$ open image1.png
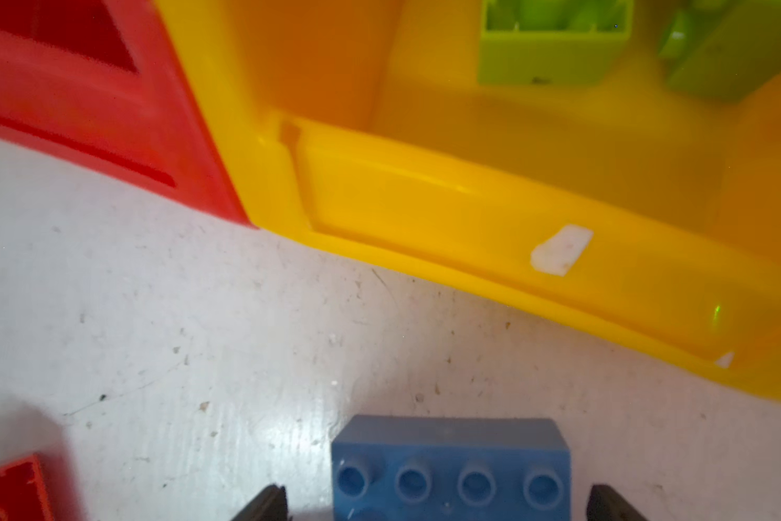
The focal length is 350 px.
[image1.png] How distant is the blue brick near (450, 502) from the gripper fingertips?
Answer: 0.006 m
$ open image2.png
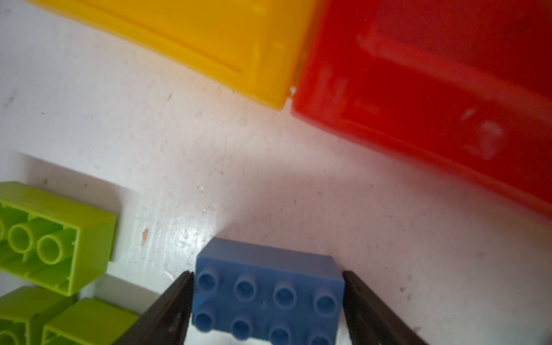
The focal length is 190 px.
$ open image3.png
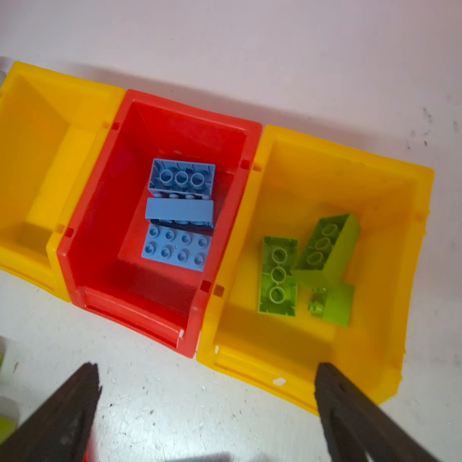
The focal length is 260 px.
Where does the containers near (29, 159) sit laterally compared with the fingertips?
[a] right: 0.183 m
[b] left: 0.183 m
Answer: [b] left: 0.183 m
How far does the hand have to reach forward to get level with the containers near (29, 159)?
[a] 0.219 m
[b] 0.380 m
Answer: [a] 0.219 m
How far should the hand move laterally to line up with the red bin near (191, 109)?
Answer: left: 0.007 m
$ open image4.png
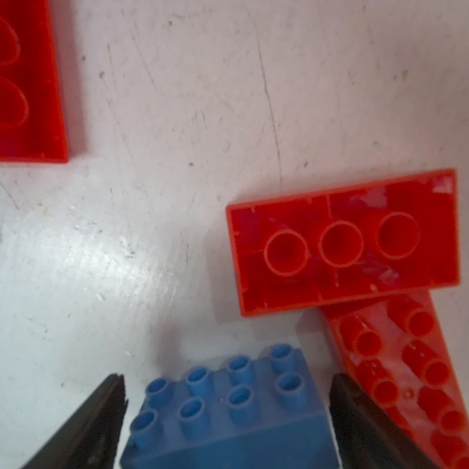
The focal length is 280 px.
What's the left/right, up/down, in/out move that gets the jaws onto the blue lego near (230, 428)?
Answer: right: 0.002 m, down: 0.001 m, back: 0.011 m
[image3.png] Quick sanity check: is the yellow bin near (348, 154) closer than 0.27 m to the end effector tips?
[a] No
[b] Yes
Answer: [b] Yes
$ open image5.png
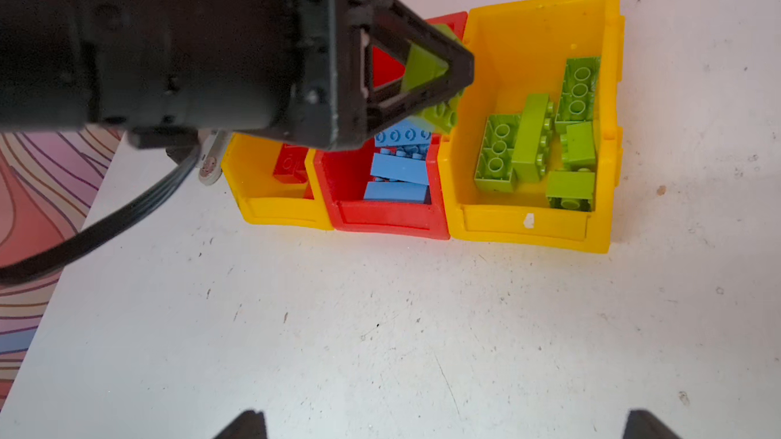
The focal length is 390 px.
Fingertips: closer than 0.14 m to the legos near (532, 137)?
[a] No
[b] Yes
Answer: [a] No
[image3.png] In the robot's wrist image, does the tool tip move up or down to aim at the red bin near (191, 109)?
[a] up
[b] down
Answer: [a] up
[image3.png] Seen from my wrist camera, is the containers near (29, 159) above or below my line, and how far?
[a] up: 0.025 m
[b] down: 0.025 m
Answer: [a] up: 0.025 m
